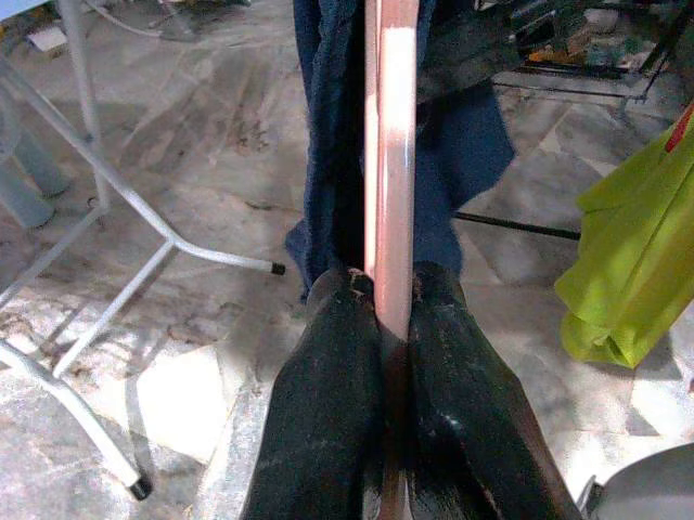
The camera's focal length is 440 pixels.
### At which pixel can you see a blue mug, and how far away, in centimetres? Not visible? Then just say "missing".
missing

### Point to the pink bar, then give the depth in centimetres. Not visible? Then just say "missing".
(393, 163), 7 centimeters

